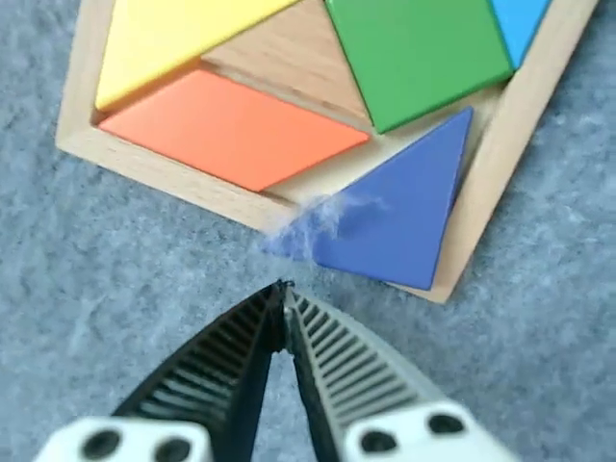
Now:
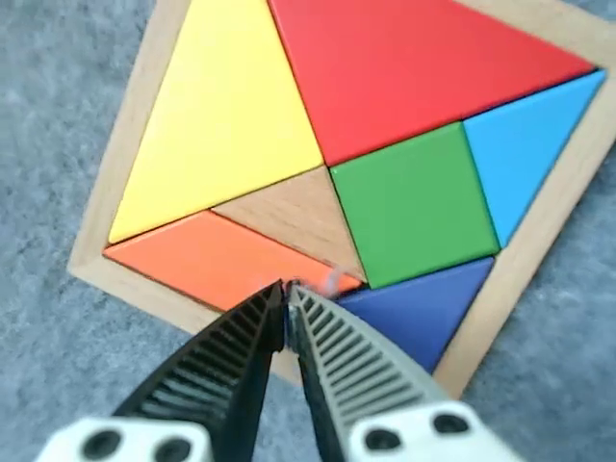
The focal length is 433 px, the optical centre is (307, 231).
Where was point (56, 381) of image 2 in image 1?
[58, 265]
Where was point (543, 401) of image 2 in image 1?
[564, 241]
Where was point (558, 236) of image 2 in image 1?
[578, 53]
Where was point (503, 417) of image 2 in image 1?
[522, 261]
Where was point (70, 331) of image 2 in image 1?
[67, 210]
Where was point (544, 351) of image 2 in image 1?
[564, 185]
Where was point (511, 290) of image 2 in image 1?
[529, 111]
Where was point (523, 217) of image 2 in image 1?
[540, 23]
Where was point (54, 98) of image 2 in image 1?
out of view
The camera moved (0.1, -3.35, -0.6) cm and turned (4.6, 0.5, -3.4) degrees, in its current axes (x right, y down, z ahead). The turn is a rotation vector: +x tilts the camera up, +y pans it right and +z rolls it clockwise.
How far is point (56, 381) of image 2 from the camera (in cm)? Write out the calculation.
Same point in image 1: (58, 265)
Lens distortion: small
Corrected for the turn = (58, 265) rotated by (-4.6, -0.5, 3.4) degrees = (48, 285)
Parallax in y = 285 - 381 = -96 px
Pixels from centre = 285 - 231 = 54 px
Depth = (focal length * move down - pixels from centre * move ahead) / parallax = (433 * (-3.35) - 54 * (-0.6)) / (-96) = (-1450.55 - (-32.4)) / (-96) = -1418.15 / (-96) = 14.8 cm
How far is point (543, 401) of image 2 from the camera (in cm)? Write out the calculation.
Same point in image 1: (564, 241)
Lens distortion: small
Corrected for the turn = (564, 241) rotated by (-4.6, -0.5, 3.4) degrees = (558, 291)
Parallax in y = 291 - 401 = -110 px
Pixels from centre = 291 - 231 = 60 px
Depth = (focal length * move down - pixels from centre * move ahead) / parallax = (433 * (-3.35) - 60 * (-0.6)) / (-110) = (-1450.55 - (-36)) / (-110) = -1414.55 / (-110) = 12.9 cm
